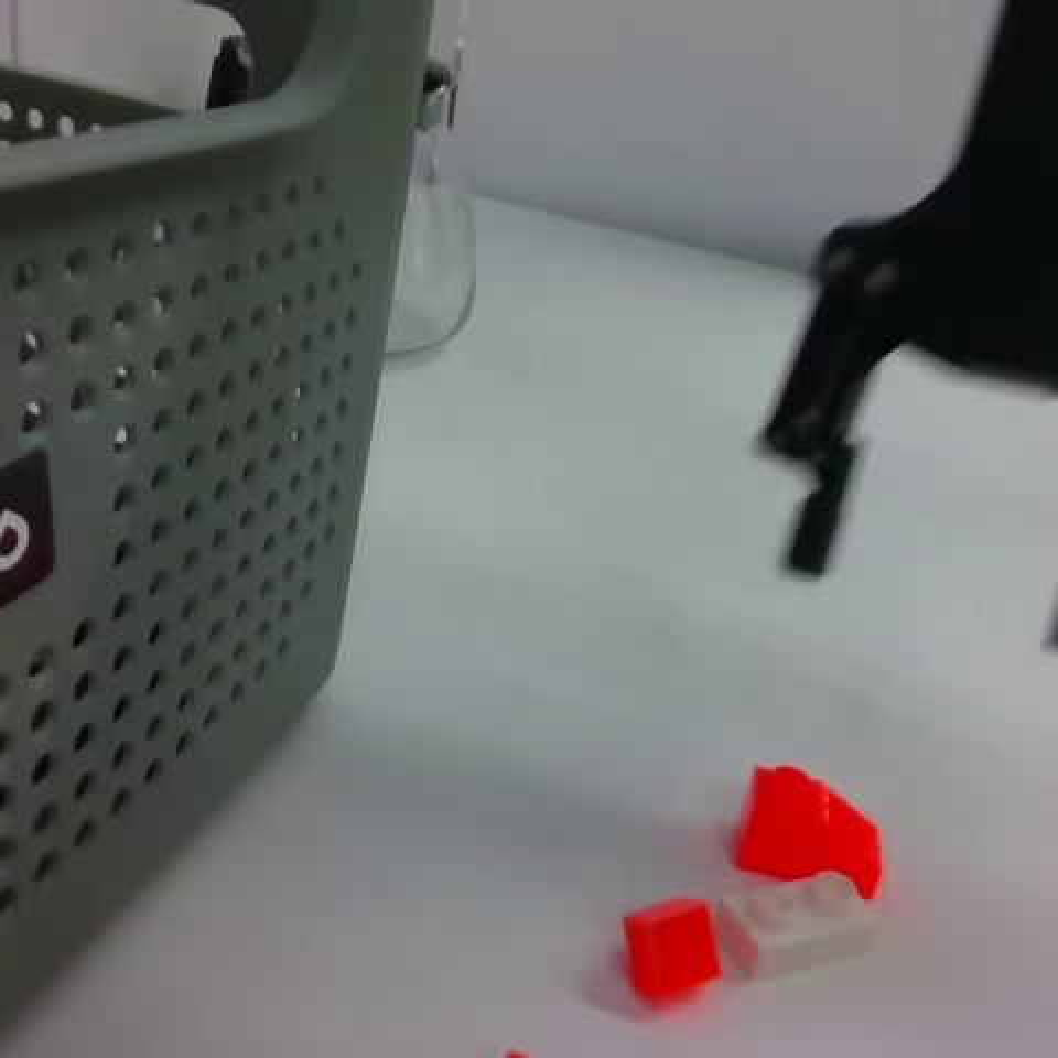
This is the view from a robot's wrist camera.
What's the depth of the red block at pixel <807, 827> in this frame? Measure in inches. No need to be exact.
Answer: 12
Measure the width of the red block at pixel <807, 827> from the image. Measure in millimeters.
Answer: 31
